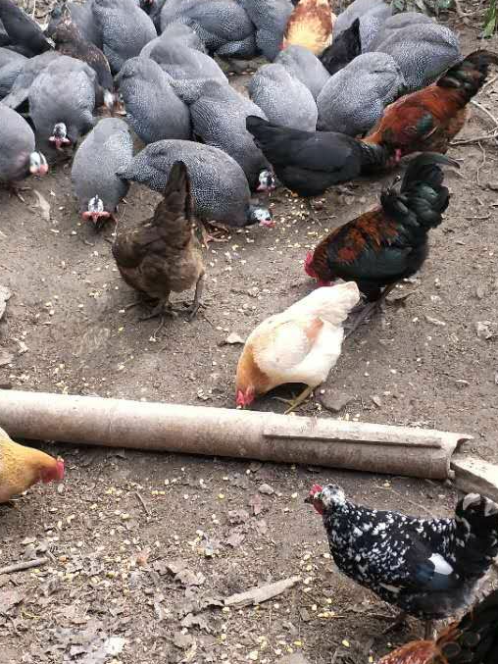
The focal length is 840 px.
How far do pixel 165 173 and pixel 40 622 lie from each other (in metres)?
3.12

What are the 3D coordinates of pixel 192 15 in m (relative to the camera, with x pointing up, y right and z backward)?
(2.73, -0.48, -7.25)

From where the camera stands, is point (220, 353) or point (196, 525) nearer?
point (196, 525)

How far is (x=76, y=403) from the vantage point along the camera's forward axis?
169 inches

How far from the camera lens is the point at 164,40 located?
675cm

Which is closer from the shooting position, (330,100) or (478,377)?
(478,377)

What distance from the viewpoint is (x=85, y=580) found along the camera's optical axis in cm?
374

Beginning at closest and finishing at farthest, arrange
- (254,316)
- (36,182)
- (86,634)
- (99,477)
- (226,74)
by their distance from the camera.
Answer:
(86,634) → (99,477) → (254,316) → (36,182) → (226,74)

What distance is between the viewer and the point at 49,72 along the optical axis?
6343mm

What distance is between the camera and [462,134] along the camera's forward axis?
19.8 feet

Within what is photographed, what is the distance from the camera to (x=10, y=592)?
3.71 metres

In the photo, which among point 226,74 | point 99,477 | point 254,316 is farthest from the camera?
point 226,74

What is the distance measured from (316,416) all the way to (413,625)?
1.24m

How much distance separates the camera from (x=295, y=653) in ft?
10.9

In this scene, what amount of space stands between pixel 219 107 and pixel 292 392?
2470 mm

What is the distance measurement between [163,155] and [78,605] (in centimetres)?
313

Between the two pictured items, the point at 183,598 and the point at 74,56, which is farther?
the point at 74,56

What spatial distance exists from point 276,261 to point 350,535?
2.63 meters

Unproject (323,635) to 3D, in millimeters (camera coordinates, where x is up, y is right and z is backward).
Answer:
(-1220, 300, -3409)

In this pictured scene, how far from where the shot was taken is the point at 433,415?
4314 millimetres

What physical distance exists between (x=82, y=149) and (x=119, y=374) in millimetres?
1885

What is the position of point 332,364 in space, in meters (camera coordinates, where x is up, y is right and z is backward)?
(-0.17, 0.44, -4.38)

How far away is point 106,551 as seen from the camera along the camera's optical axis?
3875 mm
